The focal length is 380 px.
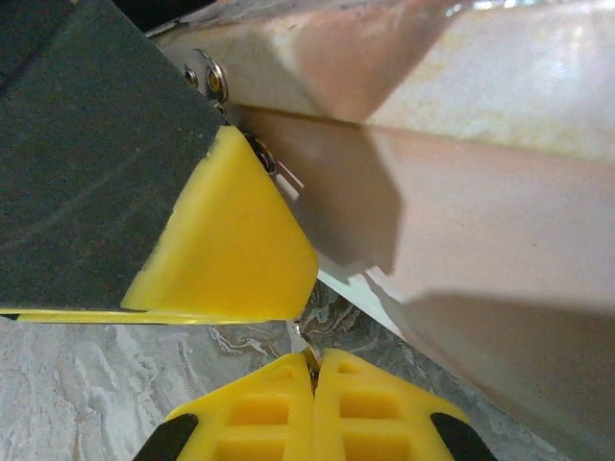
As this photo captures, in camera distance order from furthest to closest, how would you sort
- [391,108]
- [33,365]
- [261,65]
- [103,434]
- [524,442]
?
[33,365] > [103,434] > [524,442] > [261,65] > [391,108]

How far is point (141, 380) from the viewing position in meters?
0.171

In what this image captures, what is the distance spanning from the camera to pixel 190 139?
64mm

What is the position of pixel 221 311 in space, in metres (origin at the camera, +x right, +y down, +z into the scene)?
(-0.016, 0.014, 0.067)

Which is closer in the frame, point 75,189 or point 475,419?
point 75,189

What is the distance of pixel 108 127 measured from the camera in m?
0.059

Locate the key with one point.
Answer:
(300, 338)

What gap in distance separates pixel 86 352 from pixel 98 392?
0.081 ft

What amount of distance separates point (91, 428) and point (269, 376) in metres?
0.134

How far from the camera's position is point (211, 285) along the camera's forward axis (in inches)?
2.55

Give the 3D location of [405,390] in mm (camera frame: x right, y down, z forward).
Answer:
(18, 30, 71)

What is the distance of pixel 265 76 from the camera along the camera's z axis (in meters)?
0.069

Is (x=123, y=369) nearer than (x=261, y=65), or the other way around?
(x=261, y=65)

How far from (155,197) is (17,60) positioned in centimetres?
2.8

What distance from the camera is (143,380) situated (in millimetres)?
171

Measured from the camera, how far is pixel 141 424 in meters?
0.159

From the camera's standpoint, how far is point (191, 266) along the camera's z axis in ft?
0.202
